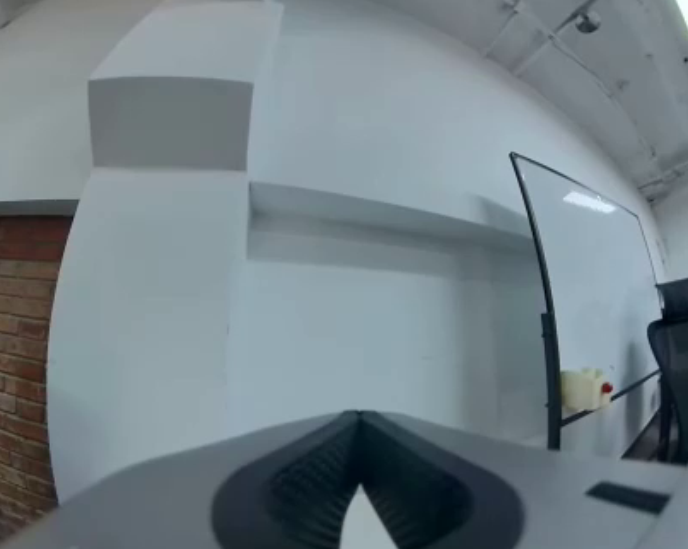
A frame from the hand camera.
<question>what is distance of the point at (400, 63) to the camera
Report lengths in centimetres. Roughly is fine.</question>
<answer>100 centimetres</answer>
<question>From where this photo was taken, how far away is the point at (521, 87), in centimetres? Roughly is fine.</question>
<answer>151 centimetres</answer>
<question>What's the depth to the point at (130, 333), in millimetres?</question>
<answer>418 millimetres</answer>
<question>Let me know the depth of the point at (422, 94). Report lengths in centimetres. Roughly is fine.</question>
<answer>97 centimetres</answer>
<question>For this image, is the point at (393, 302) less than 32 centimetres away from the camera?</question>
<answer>Nope</answer>
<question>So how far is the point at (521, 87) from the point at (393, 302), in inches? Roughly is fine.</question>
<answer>84 inches</answer>
